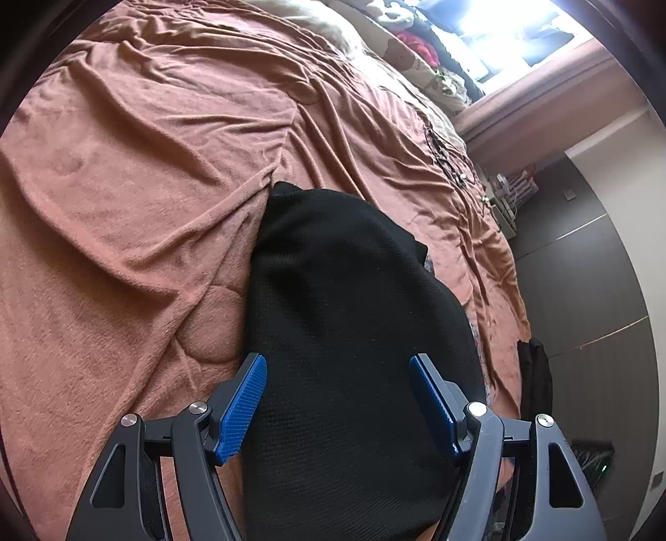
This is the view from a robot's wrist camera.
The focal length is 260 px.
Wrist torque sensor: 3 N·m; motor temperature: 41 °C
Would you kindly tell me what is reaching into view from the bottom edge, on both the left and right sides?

Those are the two fingers of a gripper.

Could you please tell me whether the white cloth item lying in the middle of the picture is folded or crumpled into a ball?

It's actually black, and lying fairly flat.

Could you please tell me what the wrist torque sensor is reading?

The wrist torque sensor is reading 3 N·m.

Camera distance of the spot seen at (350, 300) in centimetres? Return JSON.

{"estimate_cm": 18.3}

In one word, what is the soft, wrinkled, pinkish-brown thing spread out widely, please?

Blanket

